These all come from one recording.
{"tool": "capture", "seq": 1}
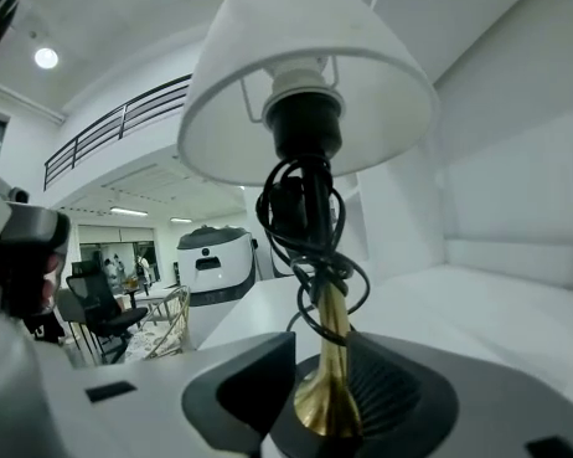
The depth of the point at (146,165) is 260 centimetres.
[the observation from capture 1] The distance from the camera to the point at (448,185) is 38 centimetres.
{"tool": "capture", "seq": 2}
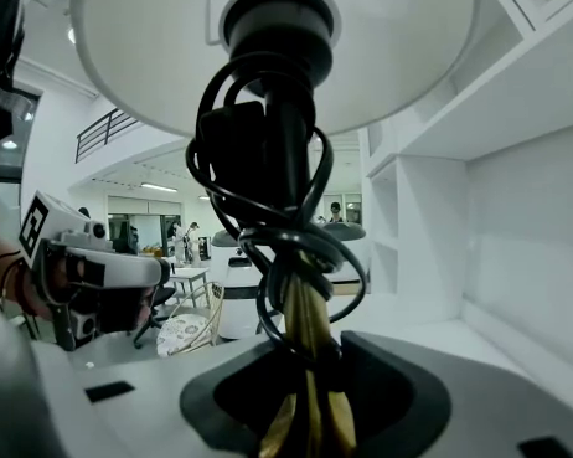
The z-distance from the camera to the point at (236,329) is 129 centimetres.
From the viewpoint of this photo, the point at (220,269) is 131 centimetres away.
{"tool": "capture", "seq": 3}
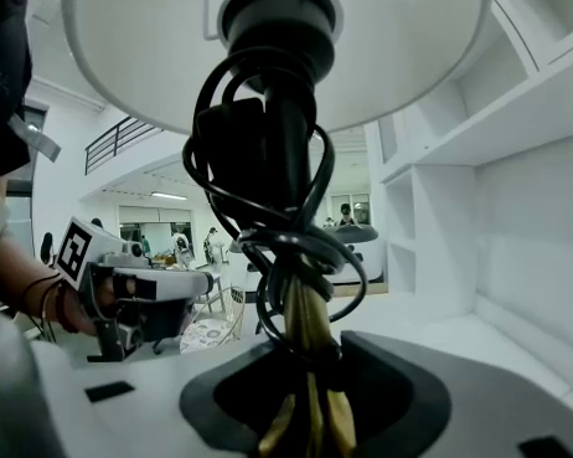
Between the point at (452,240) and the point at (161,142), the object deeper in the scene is the point at (161,142).
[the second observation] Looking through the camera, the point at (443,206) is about 40 centimetres away.
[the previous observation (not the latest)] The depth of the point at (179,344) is 90 centimetres.
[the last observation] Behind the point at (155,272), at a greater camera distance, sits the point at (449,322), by 23 centimetres.
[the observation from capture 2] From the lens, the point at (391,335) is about 42 centimetres away.
